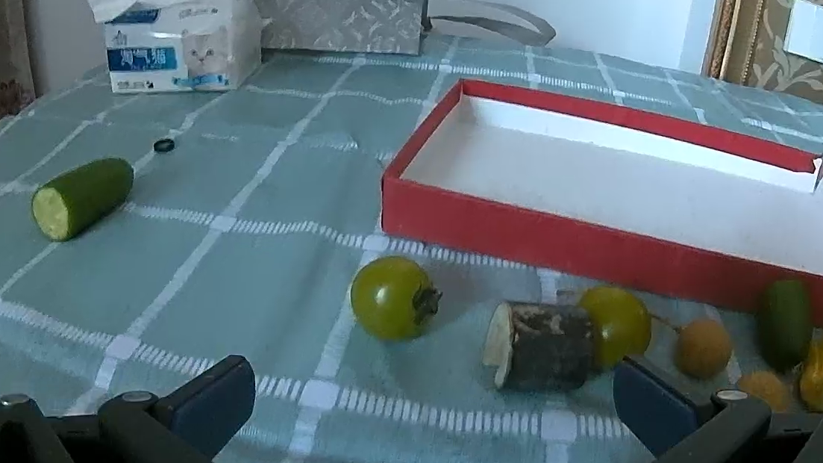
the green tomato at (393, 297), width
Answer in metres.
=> approximately 0.034 metres
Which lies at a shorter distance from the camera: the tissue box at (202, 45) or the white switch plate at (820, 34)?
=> the tissue box
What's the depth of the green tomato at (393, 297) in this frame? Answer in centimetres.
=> approximately 21.7 centimetres
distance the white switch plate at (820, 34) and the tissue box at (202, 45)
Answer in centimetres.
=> approximately 85.3 centimetres
